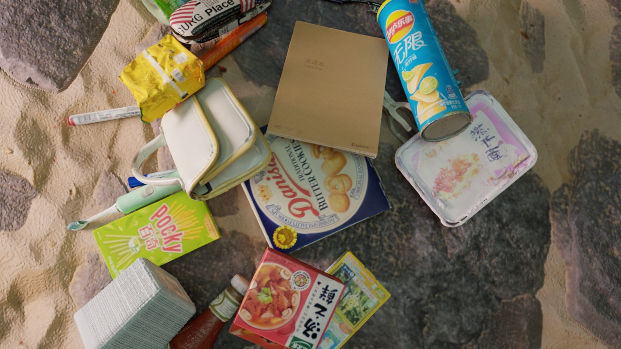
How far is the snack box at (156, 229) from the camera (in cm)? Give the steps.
Opposite edges: (104, 258), (210, 211)
Actual size ≈ 16.4 cm
Apparent size = √((210 - 104)² + (258 - 211)²) = 116 px
Focal length ≈ 450 px
Depth = focal length · actual size / apparent size = 450 · 16.4 / 116 = 63.6 cm
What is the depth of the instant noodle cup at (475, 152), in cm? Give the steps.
Opposite edges: (419, 195), (512, 119)
Actual size ≈ 17.4 cm
Apparent size = √((512 - 419)² + (195 - 119)²) = 120 px
Depth = focal length · actual size / apparent size = 450 · 17.4 / 120 = 65.2 cm
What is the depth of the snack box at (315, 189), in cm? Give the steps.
Opposite edges: (252, 210), (368, 158)
Actual size ≈ 18.2 cm
Apparent size = √((368 - 252)² + (210 - 158)²) = 127 px
Depth = focal length · actual size / apparent size = 450 · 18.2 / 127 = 64.5 cm
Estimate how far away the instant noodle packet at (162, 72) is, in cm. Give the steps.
Opposite edges: (136, 103), (198, 57)
Actual size ≈ 10.6 cm
Apparent size = √((198 - 136)² + (103 - 57)²) = 77 px
Depth = focal length · actual size / apparent size = 450 · 10.6 / 77 = 61.9 cm
